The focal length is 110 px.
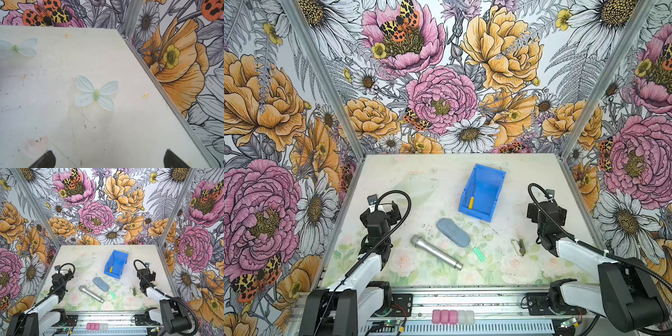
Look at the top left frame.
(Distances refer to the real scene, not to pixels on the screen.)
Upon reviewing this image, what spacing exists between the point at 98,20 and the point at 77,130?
1.296 ft

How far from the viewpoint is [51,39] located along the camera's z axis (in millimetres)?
333

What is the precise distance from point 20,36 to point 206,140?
55.7 centimetres

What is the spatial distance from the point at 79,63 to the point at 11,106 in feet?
0.545

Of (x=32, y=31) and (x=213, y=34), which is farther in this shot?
(x=32, y=31)

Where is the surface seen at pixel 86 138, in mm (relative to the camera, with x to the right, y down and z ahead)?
(-45, 87, 186)

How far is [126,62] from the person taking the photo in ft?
1.130

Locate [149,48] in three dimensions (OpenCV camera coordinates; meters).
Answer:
(0.139, -0.121, 0.420)

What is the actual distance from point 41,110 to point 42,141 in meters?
0.053

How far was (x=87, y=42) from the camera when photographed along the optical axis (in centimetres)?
36.5

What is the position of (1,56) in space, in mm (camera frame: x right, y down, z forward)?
(-260, -60, 258)

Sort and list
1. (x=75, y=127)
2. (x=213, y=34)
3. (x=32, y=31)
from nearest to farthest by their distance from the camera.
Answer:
(x=75, y=127) < (x=213, y=34) < (x=32, y=31)

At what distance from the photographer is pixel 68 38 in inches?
13.97

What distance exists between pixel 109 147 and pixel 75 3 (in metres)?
0.420

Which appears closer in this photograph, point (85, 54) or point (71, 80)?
point (71, 80)

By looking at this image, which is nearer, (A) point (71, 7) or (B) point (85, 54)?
(B) point (85, 54)

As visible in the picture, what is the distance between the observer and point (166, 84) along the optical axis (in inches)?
14.58

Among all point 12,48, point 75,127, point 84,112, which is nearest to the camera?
point 75,127

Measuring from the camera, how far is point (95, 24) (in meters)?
0.446

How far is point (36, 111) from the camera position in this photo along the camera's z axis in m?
0.195

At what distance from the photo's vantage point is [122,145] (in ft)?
0.628

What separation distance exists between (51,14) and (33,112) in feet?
1.074

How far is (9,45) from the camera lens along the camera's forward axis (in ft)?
0.938
